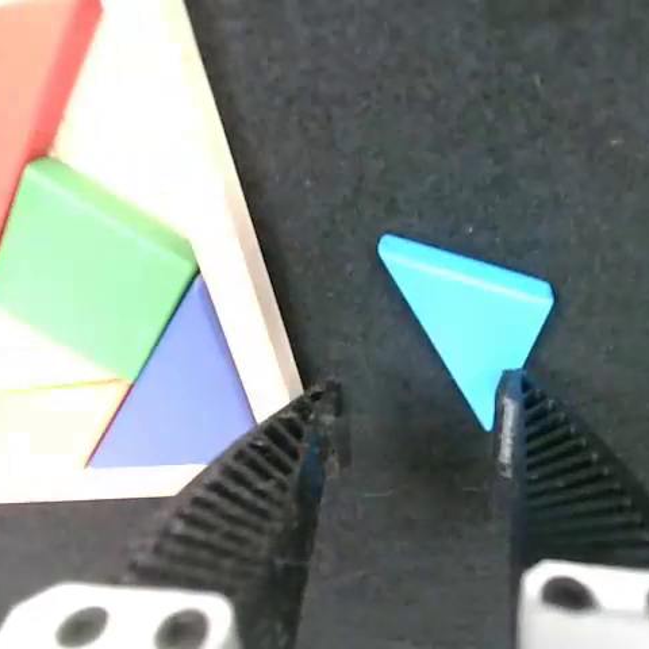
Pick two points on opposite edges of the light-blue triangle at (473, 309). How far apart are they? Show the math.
Real size ≈ 2.5 cm
Edges: (429, 336), (528, 277)
Size in the image = √((528 - 429)² + (336 - 277)²) = 115 px
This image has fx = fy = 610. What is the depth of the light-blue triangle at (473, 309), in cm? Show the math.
Distance from the camera = focal length × real size / size in the image = 610 × 2.5 / 115 = 13.3 cm
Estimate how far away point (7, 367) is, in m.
0.148
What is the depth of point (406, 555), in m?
0.174
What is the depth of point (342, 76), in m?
0.113
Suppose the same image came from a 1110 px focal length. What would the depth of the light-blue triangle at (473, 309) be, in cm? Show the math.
Distance from the camera = focal length × real size / size in the image = 1110 × 2.5 / 115 = 24.1 cm
